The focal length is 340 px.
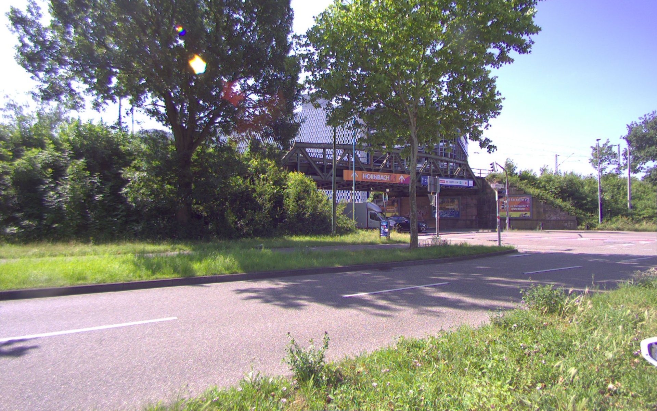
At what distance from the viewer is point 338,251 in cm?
1329

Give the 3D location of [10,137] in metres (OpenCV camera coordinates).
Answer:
(-19.07, -4.02, 20.02)

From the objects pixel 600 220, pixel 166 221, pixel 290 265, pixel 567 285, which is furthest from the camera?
pixel 600 220

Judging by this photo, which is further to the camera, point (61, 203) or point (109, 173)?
point (109, 173)

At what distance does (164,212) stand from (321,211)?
10146 mm

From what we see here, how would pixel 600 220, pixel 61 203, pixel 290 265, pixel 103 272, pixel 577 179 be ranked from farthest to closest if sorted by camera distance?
1. pixel 577 179
2. pixel 600 220
3. pixel 61 203
4. pixel 290 265
5. pixel 103 272

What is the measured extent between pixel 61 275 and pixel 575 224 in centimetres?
4719

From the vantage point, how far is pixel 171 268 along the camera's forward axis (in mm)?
8529

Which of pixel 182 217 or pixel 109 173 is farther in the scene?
pixel 109 173

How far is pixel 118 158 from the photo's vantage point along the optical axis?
67.5 ft

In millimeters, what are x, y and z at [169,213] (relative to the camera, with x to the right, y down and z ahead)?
(-9759, 337, 20346)

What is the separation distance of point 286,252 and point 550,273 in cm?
823

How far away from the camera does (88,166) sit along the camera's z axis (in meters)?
20.2

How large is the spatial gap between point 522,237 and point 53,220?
2942 cm

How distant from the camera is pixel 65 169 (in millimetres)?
17936

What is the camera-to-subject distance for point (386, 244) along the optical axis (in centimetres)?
1769

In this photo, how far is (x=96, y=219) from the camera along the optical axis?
58.7ft

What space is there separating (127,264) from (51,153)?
55.3ft

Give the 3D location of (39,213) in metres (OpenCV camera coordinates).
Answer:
(-15.22, 0.27, 17.59)

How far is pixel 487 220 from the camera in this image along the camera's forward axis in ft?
144

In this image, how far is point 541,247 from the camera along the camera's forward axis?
17.4 metres

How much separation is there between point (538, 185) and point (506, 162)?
15.8 feet
